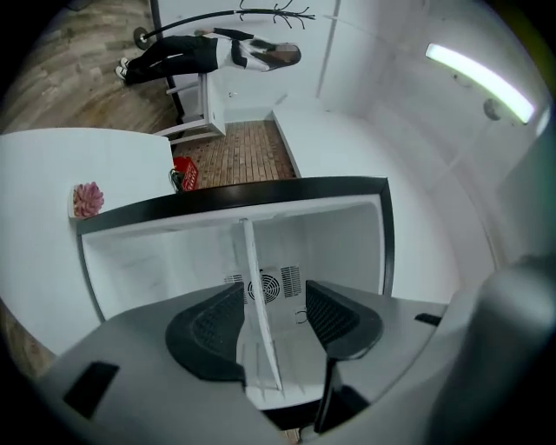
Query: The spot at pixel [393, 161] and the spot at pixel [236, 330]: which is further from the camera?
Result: the spot at pixel [393, 161]
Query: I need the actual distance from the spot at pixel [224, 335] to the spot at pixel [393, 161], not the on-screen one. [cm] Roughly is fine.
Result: about 214 cm
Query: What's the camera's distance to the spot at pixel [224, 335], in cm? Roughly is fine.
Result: about 7 cm
